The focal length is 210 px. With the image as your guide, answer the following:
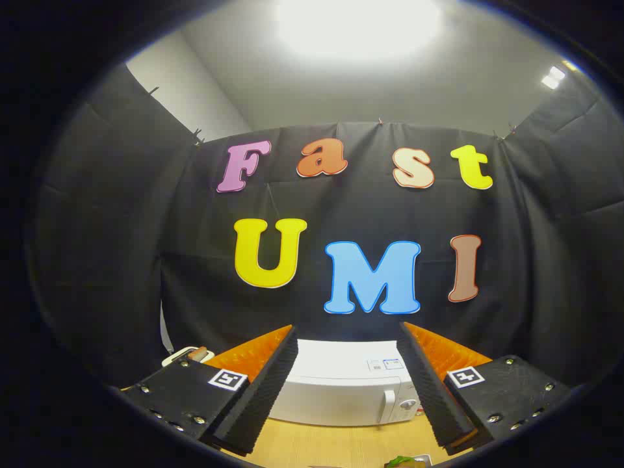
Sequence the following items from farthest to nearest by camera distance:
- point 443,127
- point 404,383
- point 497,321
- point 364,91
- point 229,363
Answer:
point 364,91
point 443,127
point 497,321
point 404,383
point 229,363

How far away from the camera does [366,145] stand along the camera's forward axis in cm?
86.3

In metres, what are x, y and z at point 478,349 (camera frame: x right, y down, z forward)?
(0.660, 0.551, 0.544)

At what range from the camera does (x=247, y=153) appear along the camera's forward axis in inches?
39.24

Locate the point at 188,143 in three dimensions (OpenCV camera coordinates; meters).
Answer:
(-0.796, -0.633, 1.043)

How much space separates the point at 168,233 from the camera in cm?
92.7

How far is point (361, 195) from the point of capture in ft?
2.593

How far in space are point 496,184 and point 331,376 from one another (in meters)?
1.064

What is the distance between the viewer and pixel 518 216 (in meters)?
0.597

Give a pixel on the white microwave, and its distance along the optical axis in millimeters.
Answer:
(348, 390), 333 millimeters

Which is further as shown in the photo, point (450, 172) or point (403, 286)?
point (450, 172)

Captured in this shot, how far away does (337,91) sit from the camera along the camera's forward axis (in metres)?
1.757

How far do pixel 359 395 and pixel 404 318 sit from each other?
39.6 cm

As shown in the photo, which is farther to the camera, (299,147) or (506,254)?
(299,147)

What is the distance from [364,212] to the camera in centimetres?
76.7

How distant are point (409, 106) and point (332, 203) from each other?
1.980 m

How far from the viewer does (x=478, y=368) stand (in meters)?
0.054

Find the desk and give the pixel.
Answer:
(329, 445)

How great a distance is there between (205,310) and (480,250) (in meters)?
1.184
